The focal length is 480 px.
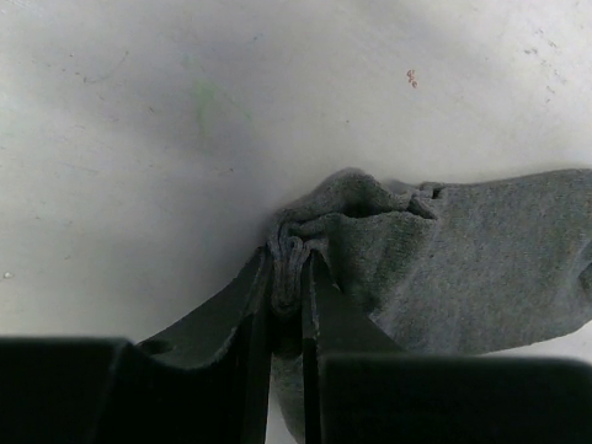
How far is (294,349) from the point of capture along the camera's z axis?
141mm

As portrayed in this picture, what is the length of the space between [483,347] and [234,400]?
0.553 feet

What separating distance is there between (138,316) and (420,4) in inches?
4.84

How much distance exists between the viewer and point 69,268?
13.0cm

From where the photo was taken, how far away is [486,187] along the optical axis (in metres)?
0.174

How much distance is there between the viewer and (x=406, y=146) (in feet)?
0.511

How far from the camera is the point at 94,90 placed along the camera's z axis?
0.368 ft

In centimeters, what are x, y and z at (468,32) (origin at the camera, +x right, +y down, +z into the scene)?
(5.3, -5.9, 14.5)

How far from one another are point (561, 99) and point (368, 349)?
148mm

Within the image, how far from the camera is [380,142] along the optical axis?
151 mm

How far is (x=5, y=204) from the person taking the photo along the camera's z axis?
0.381ft

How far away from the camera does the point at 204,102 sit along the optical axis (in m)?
0.124

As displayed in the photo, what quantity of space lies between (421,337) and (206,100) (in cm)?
12.7

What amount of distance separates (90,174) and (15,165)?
16 mm

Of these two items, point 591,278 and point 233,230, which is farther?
point 591,278

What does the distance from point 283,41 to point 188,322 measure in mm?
76

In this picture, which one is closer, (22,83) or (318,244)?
(22,83)

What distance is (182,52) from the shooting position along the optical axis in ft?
0.380

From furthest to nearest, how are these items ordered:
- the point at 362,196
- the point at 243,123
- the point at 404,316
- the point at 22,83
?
the point at 404,316
the point at 362,196
the point at 243,123
the point at 22,83

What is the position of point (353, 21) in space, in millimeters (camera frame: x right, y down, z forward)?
(16, -55, 129)

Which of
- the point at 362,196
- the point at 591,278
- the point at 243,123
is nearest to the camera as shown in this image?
the point at 243,123

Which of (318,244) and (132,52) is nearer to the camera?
(132,52)

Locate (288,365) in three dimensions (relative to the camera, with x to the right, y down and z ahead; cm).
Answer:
(-0.2, 4.5, 15.2)
